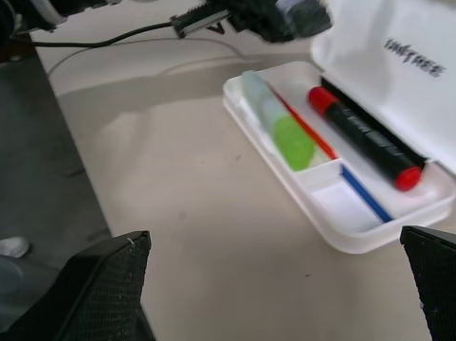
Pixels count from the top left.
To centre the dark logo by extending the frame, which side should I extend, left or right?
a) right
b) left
a)
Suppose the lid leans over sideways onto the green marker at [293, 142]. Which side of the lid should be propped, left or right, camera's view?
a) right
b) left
b)
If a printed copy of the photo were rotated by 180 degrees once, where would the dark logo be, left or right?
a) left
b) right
a)
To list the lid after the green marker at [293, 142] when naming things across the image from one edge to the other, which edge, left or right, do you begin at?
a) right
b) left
b)
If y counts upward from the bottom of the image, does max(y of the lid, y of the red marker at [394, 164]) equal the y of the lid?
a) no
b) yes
b)
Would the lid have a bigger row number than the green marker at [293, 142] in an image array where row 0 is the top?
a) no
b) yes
a)
